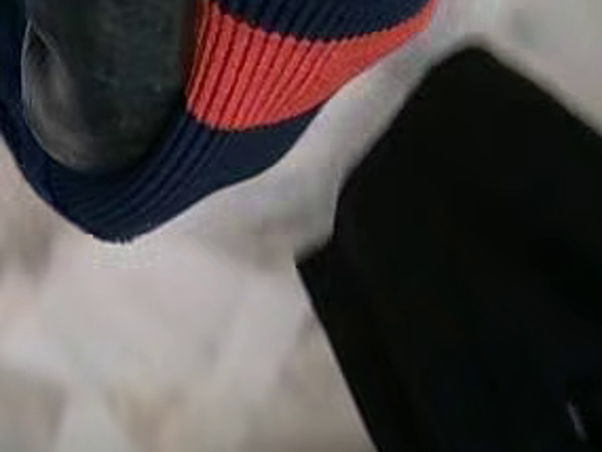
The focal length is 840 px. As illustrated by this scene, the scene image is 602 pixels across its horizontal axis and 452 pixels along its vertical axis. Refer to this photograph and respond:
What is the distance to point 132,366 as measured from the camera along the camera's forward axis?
118.1cm

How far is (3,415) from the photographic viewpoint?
1.176 metres

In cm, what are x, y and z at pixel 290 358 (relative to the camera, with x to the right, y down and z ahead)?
(-1.8, 19.1, 125.8)

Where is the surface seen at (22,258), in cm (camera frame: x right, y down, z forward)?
(-34.0, 4.0, 101.0)

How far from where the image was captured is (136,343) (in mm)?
1155

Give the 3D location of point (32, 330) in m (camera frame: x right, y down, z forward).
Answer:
(-0.352, 0.138, 1.089)

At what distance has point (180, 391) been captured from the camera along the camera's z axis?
4.070ft

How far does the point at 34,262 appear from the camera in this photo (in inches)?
40.15

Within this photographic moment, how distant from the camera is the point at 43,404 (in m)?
1.184

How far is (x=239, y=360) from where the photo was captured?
123.3 cm

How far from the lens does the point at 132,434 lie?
1274 millimetres

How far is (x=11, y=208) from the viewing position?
3.151ft
